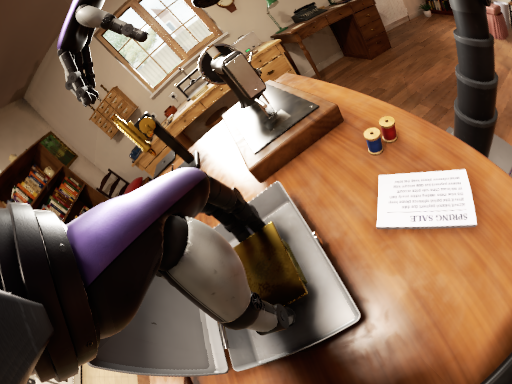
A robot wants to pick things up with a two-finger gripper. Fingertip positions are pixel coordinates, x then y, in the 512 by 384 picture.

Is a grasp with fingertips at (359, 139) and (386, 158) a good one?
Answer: Yes

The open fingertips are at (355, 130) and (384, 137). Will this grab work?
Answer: No

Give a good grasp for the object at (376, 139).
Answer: [[363, 146], [387, 146]]

